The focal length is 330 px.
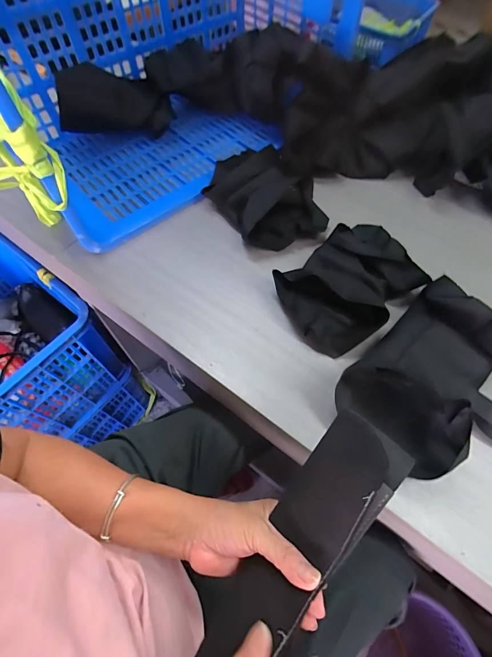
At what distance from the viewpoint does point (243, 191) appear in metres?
0.57

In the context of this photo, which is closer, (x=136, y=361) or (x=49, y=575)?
(x=49, y=575)

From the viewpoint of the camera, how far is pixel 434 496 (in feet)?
1.28

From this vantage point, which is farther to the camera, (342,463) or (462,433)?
(462,433)

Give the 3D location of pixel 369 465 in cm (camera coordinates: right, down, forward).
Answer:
(10.0, 11.1, 26.8)

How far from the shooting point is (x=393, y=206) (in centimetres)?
62.9

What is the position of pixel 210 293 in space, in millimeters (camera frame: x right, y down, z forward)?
(-56, -55, 524)

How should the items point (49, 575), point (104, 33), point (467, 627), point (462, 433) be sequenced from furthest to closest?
point (467, 627) > point (104, 33) > point (462, 433) > point (49, 575)

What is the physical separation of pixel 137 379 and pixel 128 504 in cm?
69.7

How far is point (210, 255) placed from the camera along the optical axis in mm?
555

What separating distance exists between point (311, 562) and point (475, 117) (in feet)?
2.23

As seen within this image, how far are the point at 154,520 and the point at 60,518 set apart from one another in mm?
82

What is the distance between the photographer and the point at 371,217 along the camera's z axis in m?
0.63

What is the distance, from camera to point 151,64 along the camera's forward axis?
1.957 feet

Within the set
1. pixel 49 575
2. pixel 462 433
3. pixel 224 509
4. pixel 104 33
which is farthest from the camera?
pixel 104 33

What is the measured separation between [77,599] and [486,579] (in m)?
0.40

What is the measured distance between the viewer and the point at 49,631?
0.721 feet

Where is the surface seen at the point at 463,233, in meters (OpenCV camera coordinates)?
(0.403, -0.175, 0.611)

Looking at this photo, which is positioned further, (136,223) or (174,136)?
(174,136)

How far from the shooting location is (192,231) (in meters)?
0.58

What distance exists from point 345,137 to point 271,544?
25.30 inches

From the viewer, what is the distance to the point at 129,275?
0.54m

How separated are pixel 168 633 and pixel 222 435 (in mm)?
241
